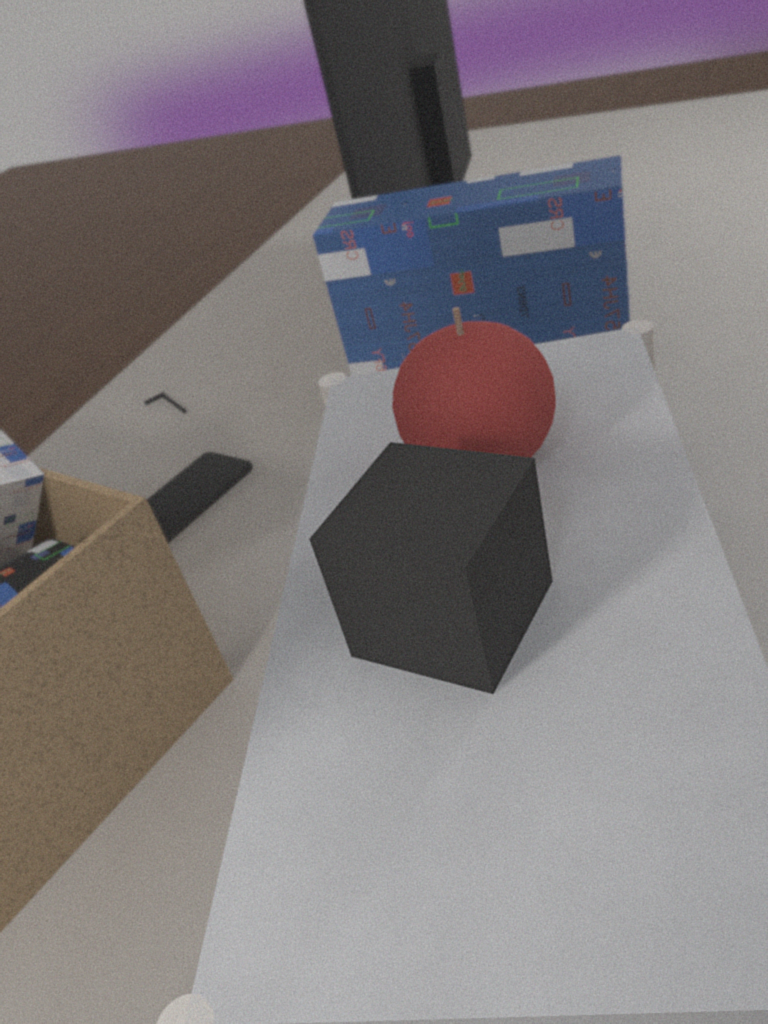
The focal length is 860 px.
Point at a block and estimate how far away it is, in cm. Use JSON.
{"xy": [438, 562], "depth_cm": 23.3}
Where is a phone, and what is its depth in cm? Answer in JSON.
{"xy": [195, 491], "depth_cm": 84.0}
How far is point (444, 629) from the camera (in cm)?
25.0
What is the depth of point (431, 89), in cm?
86.5
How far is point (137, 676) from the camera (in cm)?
55.9
